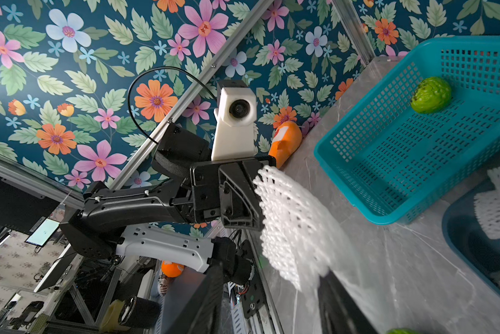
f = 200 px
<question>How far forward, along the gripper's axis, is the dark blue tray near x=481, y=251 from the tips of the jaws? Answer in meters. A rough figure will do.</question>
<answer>0.15 m</answer>
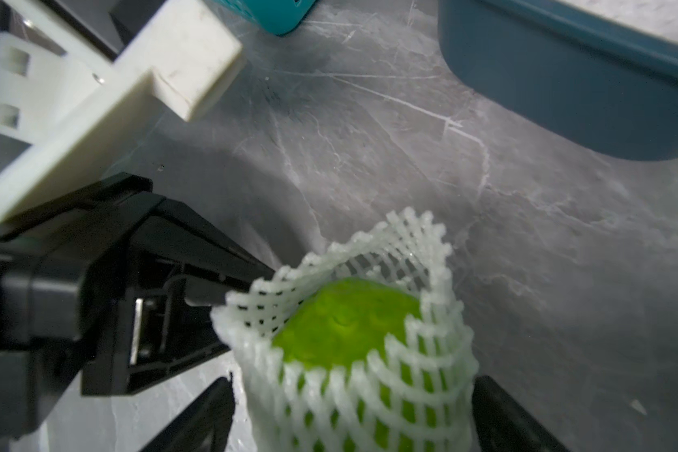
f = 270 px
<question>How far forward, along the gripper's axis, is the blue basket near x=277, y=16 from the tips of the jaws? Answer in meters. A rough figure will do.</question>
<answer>0.15 m</answer>
